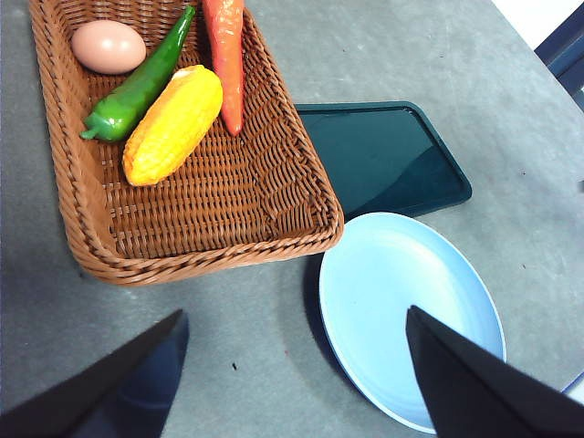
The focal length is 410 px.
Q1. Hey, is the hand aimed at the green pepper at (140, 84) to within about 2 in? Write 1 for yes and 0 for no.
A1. 0

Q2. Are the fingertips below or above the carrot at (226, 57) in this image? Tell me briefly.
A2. In the image, the fingertips are below the carrot at (226, 57).

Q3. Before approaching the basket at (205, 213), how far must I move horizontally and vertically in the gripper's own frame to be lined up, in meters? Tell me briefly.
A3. You'd move 0.080 m to the left and 0.046 m down.

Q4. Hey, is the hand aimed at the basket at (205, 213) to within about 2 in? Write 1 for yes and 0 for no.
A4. 0

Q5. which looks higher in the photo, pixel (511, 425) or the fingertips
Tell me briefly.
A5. In the photo, the fingertips appear higher than pixel (511, 425).

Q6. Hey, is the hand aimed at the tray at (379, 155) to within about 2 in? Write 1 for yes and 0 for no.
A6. 0

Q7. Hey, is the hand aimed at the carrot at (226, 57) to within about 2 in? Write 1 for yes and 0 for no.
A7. 0

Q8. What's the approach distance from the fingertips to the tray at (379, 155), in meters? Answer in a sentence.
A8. The axial distance from the jaws to the tray at (379, 155) is 0.393 m.

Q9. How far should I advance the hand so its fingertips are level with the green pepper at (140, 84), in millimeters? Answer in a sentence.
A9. Along where the gripper points, the separation between its tips and the green pepper at (140, 84) is 261 mm.

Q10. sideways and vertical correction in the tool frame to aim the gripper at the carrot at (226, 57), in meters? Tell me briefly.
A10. Move 0.068 m to the left and 0.077 m up.

